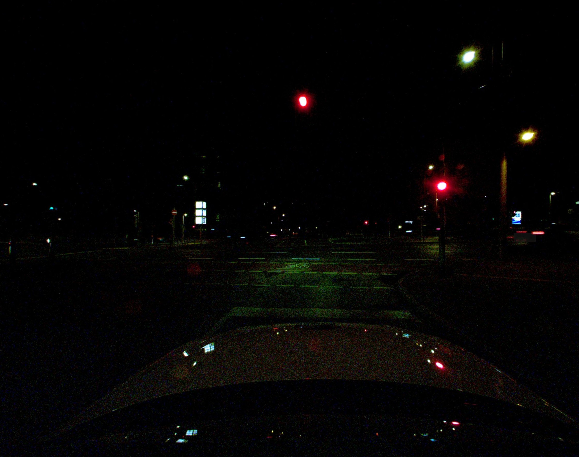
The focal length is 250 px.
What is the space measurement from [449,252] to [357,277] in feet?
35.0

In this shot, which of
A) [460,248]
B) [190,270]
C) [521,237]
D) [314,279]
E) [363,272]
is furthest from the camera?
[460,248]

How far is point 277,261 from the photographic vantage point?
12.4 meters

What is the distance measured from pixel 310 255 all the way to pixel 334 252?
2.36 m

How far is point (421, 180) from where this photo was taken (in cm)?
4662

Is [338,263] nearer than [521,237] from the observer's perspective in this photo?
Yes

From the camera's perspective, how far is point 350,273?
8.77 meters

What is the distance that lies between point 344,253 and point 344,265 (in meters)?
4.75

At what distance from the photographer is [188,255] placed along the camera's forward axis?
17.3 meters

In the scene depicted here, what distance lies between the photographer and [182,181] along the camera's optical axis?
62631 mm

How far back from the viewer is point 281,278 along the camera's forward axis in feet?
26.4

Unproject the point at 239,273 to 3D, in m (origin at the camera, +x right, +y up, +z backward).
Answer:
(-1.77, -1.60, -9.14)

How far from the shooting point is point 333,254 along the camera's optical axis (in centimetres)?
1530

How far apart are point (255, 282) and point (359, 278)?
10.7 feet

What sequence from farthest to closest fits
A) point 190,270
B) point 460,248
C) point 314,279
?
point 460,248, point 190,270, point 314,279

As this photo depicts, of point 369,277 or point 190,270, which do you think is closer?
point 369,277

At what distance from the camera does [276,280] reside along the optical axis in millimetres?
7845

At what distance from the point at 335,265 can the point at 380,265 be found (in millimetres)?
1960

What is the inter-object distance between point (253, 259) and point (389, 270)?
7.20 metres

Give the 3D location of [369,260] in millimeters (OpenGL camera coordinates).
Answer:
(4105, -1617, -12405)

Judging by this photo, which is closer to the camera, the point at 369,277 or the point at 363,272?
the point at 369,277

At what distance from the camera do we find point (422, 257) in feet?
43.0

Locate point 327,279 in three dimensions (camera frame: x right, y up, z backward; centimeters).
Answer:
(122, -159, -784)
